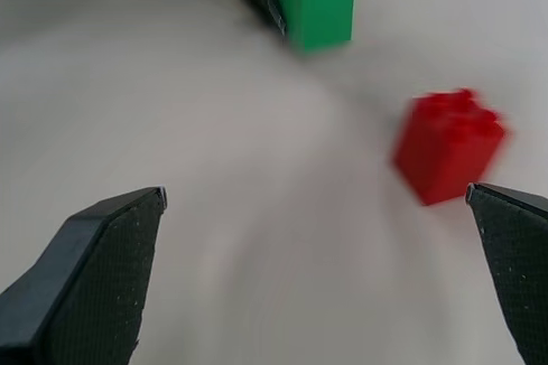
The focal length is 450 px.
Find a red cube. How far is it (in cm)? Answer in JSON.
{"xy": [453, 137], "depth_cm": 17.5}
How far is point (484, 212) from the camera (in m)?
0.097
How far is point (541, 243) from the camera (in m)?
0.074
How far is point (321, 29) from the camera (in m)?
0.259
